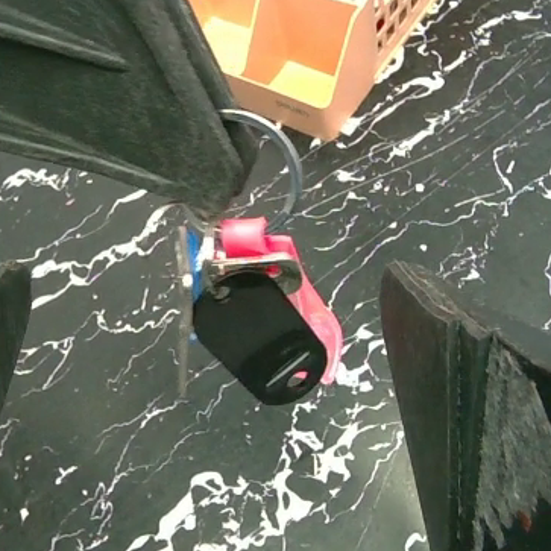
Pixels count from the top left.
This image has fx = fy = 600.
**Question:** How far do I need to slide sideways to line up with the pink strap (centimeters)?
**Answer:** right by 1.0

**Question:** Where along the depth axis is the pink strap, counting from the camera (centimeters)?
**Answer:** 13.0

